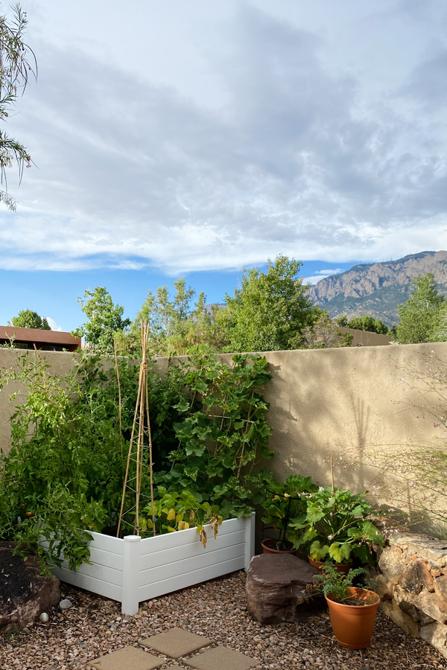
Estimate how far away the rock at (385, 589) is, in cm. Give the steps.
Endpoints: (382, 574), (382, 601)
Physical size: about 16.3 cm
Size in the image = 601 - 574 = 27 px
Focal length: about 500 px
Distance from the camera = focal length * physical size / size in the image = 500 * 16.3 / 27 = 301.9 cm
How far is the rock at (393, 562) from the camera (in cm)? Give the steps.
Endpoints: (400, 548), (384, 576)
Physical size: about 18.8 cm
Size in the image = sqrt((400 - 384)^2 + (576 - 548)^2) = 32 px
Distance from the camera = focal length * physical size / size in the image = 500 * 18.8 / 32 = 293.8 cm
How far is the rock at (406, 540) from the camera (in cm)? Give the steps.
Endpoints: (387, 540), (430, 540)
Physical size: about 25.4 cm
Size in the image = 430 - 387 = 43 px
Distance from the camera = focal length * physical size / size in the image = 500 * 25.4 / 43 = 295.3 cm
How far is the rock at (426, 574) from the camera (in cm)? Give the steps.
Endpoints: (423, 560), (430, 592)
Physical size: about 17.6 cm
Size in the image = sqrt((430 - 423)^2 + (592 - 560)^2) = 33 px
Distance from the camera = focal length * physical size / size in the image = 500 * 17.6 / 33 = 266.7 cm
